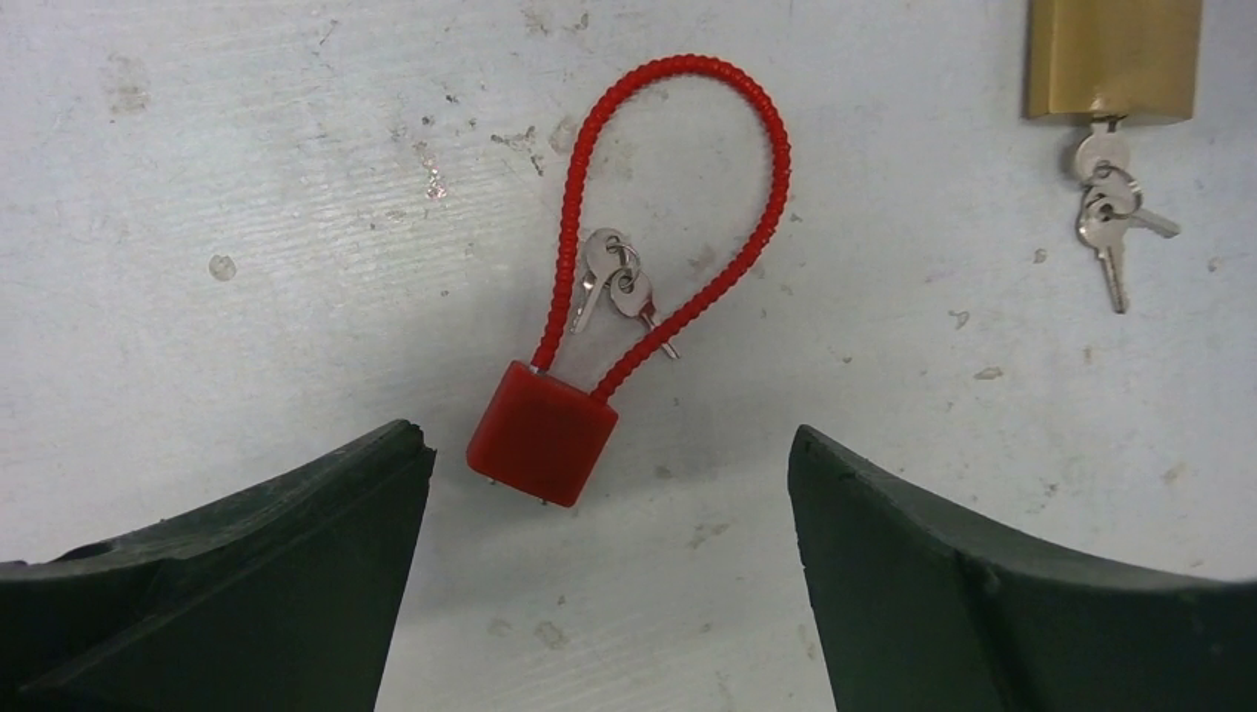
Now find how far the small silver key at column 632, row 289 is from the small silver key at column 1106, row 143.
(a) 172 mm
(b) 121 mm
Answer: a
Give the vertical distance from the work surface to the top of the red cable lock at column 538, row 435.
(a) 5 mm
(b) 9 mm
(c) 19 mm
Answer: c
